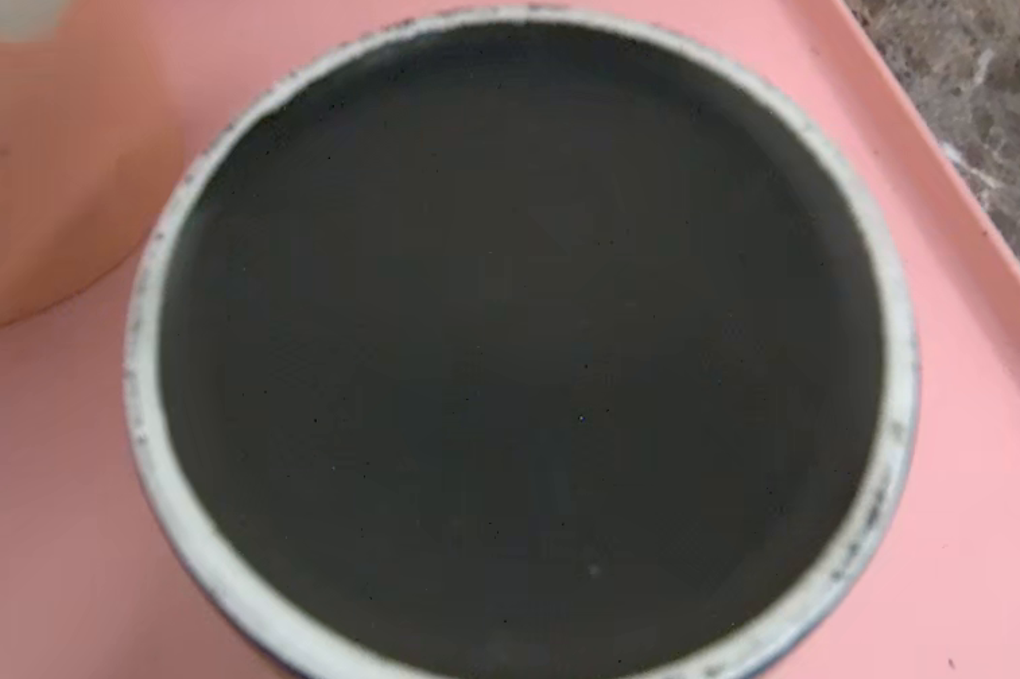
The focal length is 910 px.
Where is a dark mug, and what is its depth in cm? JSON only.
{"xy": [523, 328], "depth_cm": 9.3}
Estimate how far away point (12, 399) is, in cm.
18.6
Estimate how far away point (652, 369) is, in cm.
9.1
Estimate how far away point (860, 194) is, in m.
0.097
